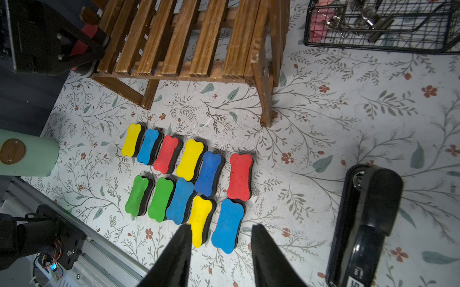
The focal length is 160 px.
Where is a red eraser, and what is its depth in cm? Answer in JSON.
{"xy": [238, 191], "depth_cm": 26.3}
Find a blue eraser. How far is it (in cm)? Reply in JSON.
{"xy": [224, 238], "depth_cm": 25.5}
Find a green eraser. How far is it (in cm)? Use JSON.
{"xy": [162, 197], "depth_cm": 30.8}
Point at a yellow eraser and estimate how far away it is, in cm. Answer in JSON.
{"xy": [189, 164], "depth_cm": 30.7}
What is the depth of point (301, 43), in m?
0.312
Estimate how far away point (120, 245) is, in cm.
33.5
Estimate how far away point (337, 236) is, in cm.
22.1
